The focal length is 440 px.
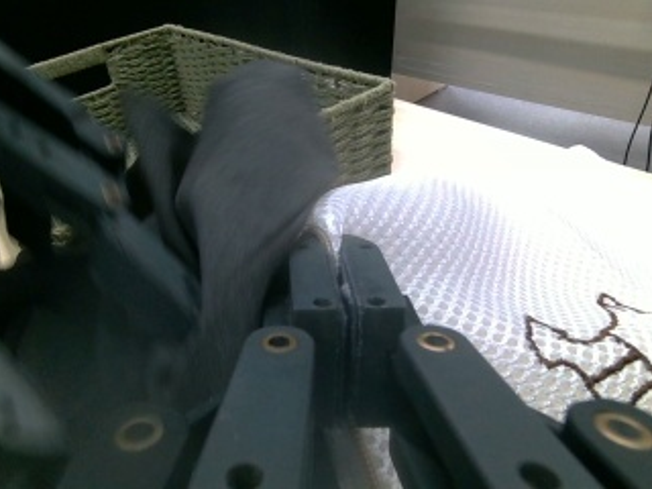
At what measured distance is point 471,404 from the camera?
0.193ft

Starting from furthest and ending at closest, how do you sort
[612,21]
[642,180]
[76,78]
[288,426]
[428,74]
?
[428,74] → [612,21] → [76,78] → [642,180] → [288,426]

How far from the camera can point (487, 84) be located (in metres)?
1.577

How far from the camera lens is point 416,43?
65.56 inches

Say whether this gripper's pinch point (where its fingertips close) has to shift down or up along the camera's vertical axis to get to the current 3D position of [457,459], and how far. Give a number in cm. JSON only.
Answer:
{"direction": "down", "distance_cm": 1.9}

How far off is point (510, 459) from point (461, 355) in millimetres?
20

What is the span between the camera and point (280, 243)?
0.098m

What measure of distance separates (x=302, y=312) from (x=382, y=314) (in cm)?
1.4

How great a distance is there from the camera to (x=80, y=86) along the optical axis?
1.665ft

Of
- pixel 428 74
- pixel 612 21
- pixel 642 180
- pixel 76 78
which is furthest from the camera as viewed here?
pixel 428 74

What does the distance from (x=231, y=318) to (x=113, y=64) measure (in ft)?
1.747

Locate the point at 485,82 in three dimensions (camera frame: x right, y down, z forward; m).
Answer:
(0.551, -0.562, 1.578)

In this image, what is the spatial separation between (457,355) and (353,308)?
20 mm

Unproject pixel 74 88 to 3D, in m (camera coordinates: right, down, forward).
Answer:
(-0.301, -0.187, 0.505)

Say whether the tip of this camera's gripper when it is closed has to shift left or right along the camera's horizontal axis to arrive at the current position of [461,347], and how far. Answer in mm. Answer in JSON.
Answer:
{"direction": "right", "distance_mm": 21}

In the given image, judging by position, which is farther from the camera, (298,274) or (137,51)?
(137,51)

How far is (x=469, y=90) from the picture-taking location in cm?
164.7

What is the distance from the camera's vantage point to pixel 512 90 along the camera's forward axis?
1.536 metres

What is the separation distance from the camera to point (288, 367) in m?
0.065

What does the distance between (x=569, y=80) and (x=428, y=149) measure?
3.965ft

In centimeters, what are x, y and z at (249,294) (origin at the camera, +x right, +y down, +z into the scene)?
(-1.7, 1.1, 9.4)

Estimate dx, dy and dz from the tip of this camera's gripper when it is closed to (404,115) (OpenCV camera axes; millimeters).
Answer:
(94, -162, 430)

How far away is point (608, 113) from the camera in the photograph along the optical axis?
1.393 metres

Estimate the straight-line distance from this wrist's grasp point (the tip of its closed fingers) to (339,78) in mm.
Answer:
278

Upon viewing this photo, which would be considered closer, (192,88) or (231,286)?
(231,286)

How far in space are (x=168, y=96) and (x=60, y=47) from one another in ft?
0.633

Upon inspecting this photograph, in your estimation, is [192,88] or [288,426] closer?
[288,426]
